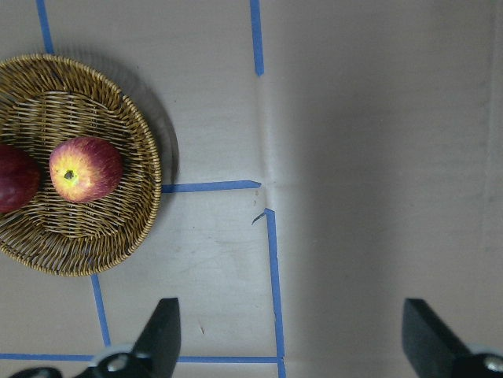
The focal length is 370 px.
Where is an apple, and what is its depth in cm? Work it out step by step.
Position in the image: (84, 163)
Edge pixels: (86, 137), (86, 201)
Size in the image = 201 − 137 = 64 px
True size ≈ 6.7 cm
Depth = focal length × true size ÷ size in the image = 370 × 6.7 ÷ 64 = 38.7 cm
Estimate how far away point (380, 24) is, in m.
0.368
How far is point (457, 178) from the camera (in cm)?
39.9
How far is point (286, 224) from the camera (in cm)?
43.3
